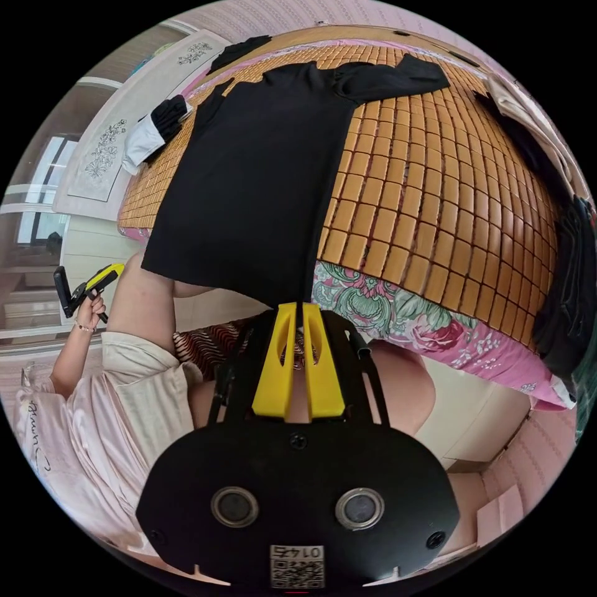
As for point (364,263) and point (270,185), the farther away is point (270,185).
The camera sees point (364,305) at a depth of 237 mm.
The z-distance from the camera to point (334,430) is 46 mm.
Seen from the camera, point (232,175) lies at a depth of 295 mm.
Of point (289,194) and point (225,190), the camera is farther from point (225,190).
